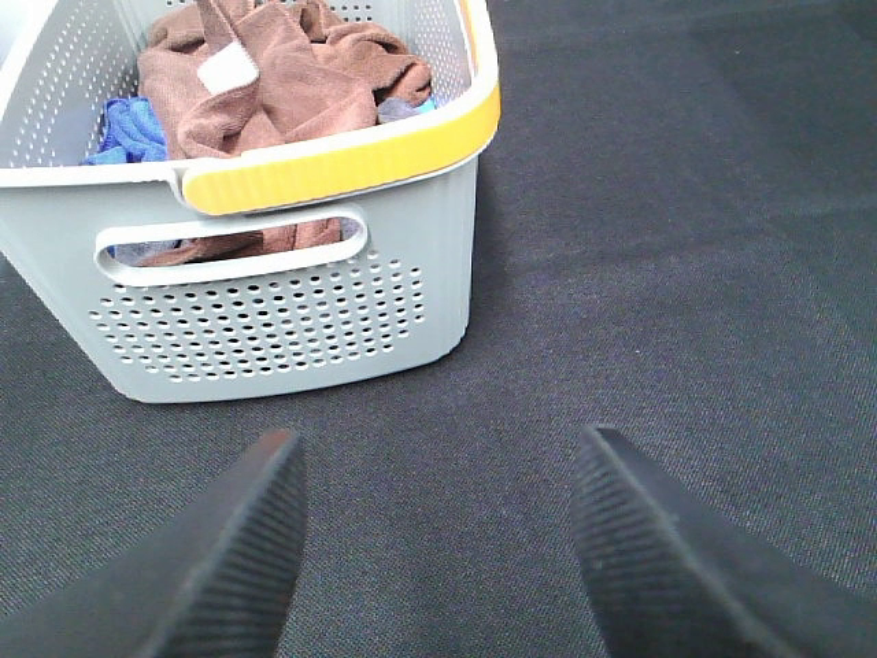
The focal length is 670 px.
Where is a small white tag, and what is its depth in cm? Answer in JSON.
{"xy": [229, 69], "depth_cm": 44.5}
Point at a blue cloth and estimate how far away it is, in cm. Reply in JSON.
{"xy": [134, 136], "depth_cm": 47.5}
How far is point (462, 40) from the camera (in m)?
0.36
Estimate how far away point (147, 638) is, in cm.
6.2
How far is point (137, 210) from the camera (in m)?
0.29
